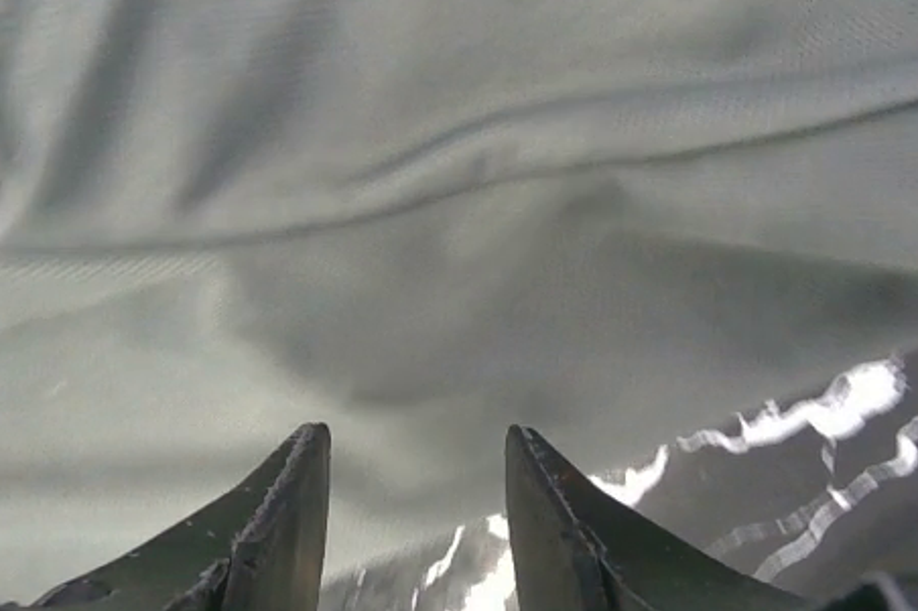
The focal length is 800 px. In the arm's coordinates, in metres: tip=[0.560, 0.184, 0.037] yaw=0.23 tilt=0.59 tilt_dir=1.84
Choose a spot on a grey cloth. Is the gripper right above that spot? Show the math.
Grey cloth: at (427, 147)
Where the gripper would land: (420, 394)
Error right in the image ≈ 0.002 m
Error up in the image ≈ 0.053 m
Image right, in the arm's axes = (cos(yaw), sin(yaw)) = (cos(0.23), sin(0.23)) = (0.974, 0.228)
Image up, in the arm's axes = (-sin(yaw), cos(yaw)) = (-0.228, 0.974)
Move = error right × image right + error up × image up = 0.002 × (0.974, 0.228) + 0.053 × (-0.228, 0.974) = (-0.010, 0.052) m
Goal = tip + move = (0.560, 0.184) + (-0.010, 0.052) = (0.550, 0.236) m
Length of the move = √((-0.010)² + 0.052²) = 0.053 m
Lined up (within 0.02 m)? 0.053 ≥ 0.02, so no
